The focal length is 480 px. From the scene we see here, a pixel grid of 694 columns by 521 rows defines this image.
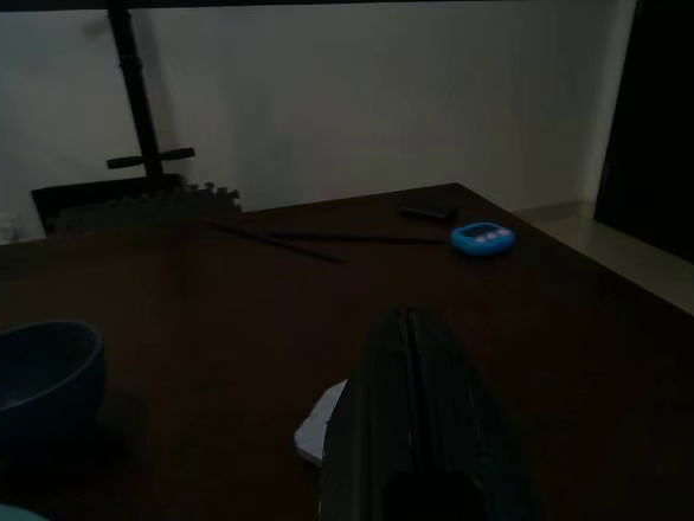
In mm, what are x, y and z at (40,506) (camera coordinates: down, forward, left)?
(139, 279, 173)

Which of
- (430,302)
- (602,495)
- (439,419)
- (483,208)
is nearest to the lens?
(439,419)

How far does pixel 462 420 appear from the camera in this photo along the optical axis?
0.073 m

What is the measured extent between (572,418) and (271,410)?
0.656 feet

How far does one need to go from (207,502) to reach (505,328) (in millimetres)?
265

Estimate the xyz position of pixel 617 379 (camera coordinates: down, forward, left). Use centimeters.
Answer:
(8.5, 34.8, -19.3)

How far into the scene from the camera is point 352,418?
7.6cm

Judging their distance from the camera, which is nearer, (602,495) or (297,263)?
(602,495)

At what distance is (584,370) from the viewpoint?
0.359 meters

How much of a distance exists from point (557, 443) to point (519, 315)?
15.1cm

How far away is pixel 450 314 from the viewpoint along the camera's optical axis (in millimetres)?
441

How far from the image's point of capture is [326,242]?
60.7 centimetres

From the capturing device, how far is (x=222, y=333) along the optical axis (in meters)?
0.433

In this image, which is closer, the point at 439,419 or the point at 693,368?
the point at 439,419

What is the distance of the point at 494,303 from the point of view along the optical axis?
1.484 feet

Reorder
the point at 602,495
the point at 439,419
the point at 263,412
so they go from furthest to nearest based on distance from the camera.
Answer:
the point at 263,412 > the point at 602,495 > the point at 439,419

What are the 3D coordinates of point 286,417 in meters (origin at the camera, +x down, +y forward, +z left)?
(0.107, 0.333, 0.041)

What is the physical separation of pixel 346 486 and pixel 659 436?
0.311m

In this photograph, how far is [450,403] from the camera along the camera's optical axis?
76mm

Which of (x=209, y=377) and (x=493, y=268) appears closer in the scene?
(x=209, y=377)

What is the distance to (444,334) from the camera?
0.093m

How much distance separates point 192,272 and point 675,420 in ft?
1.506

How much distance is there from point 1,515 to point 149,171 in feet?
4.505
